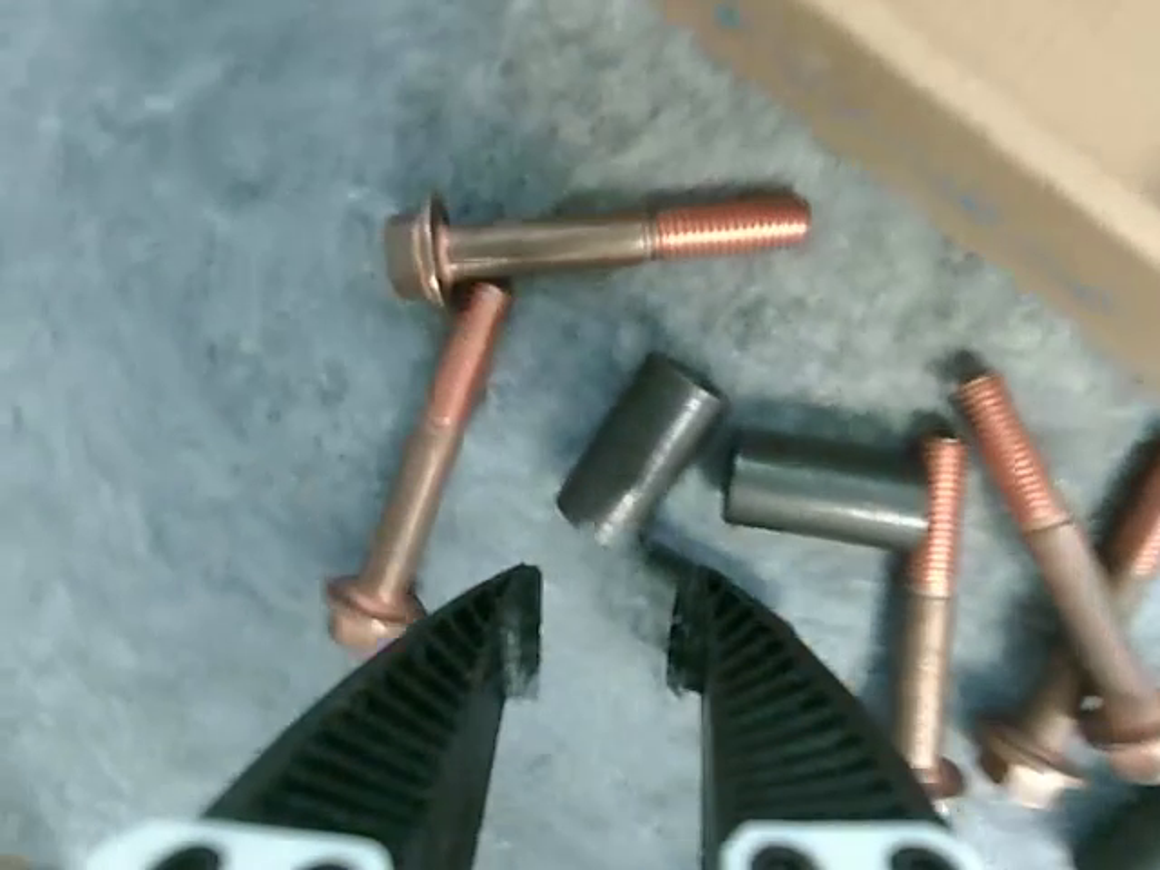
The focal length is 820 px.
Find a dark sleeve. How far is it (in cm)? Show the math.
Location: (638, 475)
Opposite edges: (591, 525), (691, 374)
Apparent size = sqrt((691 - 591)**2 + (525 - 374)**2) = 181 px
Physical size ~ 3.2 cm
Depth = focal length * physical size / apparent size = 820 * 3.2 / 181 = 14.5 cm
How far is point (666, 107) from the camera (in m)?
0.148
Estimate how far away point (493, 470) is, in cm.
16.3
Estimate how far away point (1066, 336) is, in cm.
14.9
